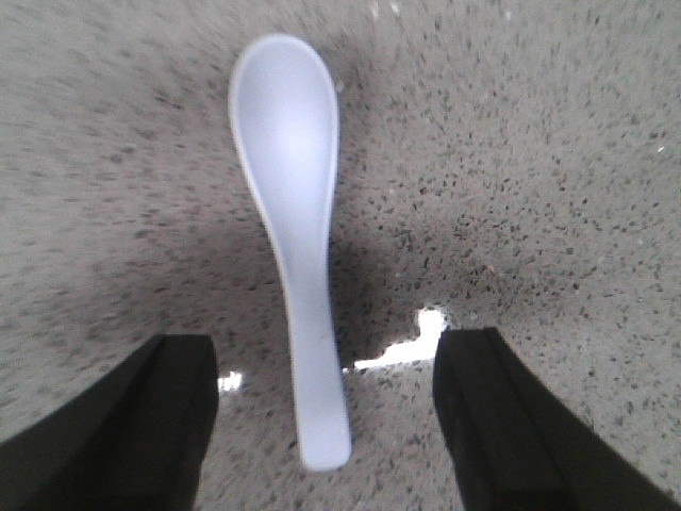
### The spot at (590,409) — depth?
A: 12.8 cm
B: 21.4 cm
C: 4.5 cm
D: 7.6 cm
B

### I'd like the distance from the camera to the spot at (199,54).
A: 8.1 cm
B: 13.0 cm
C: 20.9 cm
C

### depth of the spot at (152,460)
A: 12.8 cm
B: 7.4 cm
B

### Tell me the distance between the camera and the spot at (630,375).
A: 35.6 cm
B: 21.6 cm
B

